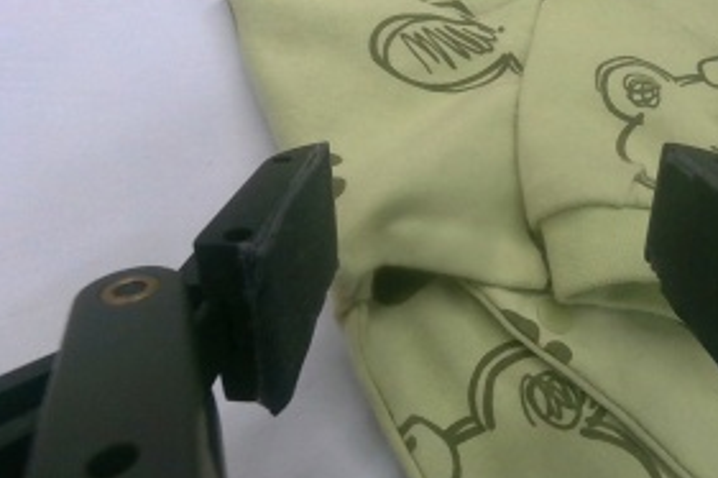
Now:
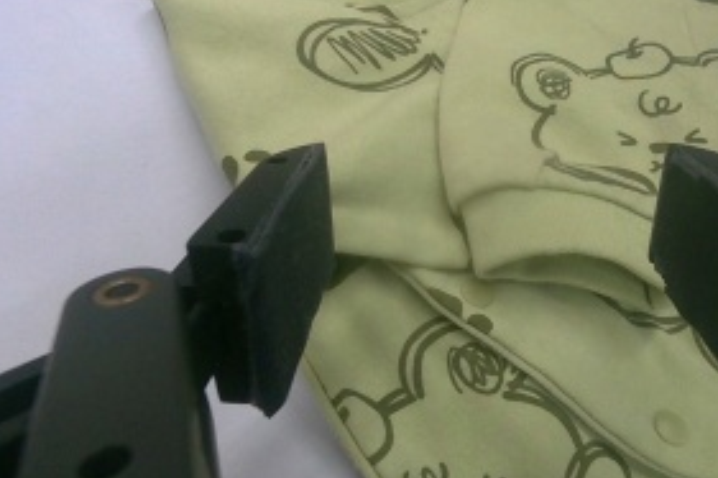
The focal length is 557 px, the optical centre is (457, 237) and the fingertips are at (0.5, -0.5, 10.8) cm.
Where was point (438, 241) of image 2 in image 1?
[514, 259]
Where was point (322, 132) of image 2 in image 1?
[394, 135]
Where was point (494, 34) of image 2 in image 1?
[576, 34]
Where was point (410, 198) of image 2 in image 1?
[486, 211]
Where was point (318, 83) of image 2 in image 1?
[390, 82]
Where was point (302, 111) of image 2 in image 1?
[374, 111]
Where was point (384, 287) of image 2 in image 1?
[455, 306]
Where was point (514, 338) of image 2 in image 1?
[595, 370]
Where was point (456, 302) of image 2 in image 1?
[532, 327]
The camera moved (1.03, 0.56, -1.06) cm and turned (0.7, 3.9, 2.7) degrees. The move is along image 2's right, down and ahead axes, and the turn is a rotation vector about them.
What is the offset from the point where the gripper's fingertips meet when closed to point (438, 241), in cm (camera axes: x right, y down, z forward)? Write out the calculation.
Match in image 1: (514, 259)
Lens distortion: small
Without the rotation = (514, 259) rotated by (-0.7, -3.9, -2.7) degrees = (477, 264)
Disparity in x = 477 − 438 = 39 px
Pixels from centre = 477 − 457 = 20 px
Depth = (focal length × move right − pixels from centre × move ahead) ÷ disparity = (557 × 1.03 − 20 × (-1.06)) ÷ 39 = (573.71 − (-21.2)) ÷ 39 = 594.91 ÷ 39 = 15.3 cm
Right of the camera = (x − centre x) × depth ÷ focal length = (438 − 457) × 15.3 ÷ 557 = -0.5 cm
Down from the camera = (y − centre y) × depth ÷ focal length = (241 − 237) × 15.3 ÷ 557 = 0.1 cm
From the fingertips = (right, down, depth) − fingertips = (-0.5, 0.1, 15.3) − (0.5, -0.5, 10.8) = (-1.0, 0.6, 4.5) cm
Would closing now pinch that exact spot? no
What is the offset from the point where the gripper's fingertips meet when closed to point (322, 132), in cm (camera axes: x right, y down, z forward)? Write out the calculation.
Match in image 1: (394, 135)
Lens distortion: small
Without the rotation = (394, 135) rotated by (-0.7, -3.9, -2.7) degrees = (351, 145)
Disparity in x = 351 − 322 = 29 px
Pixels from centre = 351 − 457 = -106 px
Depth = (focal length × move right − pixels from centre × move ahead) ÷ disparity = (557 × 1.03 − (-106) × (-1.06)) ÷ 29 = (573.71 − 112.36) ÷ 29 = 461.35 ÷ 29 = 15.9 cm
Right of the camera = (x − centre x) × depth ÷ focal length = (322 − 457) × 15.9 ÷ 557 = -3.9 cm
Down from the camera = (y − centre y) × depth ÷ focal length = (132 − 237) × 15.9 ÷ 557 = -3.0 cm
From the fingertips = (right, down, depth) − fingertips = (-3.9, -3.0, 15.9) − (0.5, -0.5, 10.8) = (-4.4, -2.5, 5.1) cm
Would closing now pinch that exact spot? no
